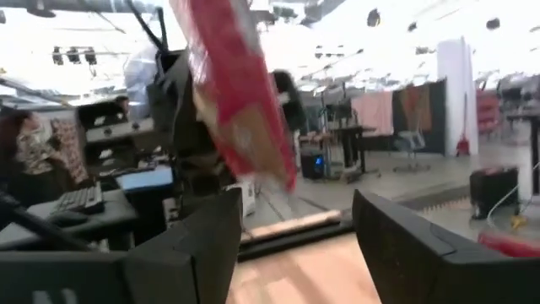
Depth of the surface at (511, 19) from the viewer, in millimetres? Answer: It's roughly 4305 millimetres from the lens.
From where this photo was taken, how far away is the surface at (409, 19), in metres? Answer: The depth is 4.747 metres.
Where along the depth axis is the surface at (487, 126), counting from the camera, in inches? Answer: 182.2 inches from the camera.
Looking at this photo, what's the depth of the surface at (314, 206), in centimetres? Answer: Roughly 365.4 centimetres from the viewpoint.
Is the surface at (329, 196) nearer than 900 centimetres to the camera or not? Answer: yes
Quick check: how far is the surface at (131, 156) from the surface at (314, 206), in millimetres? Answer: About 3558 millimetres.
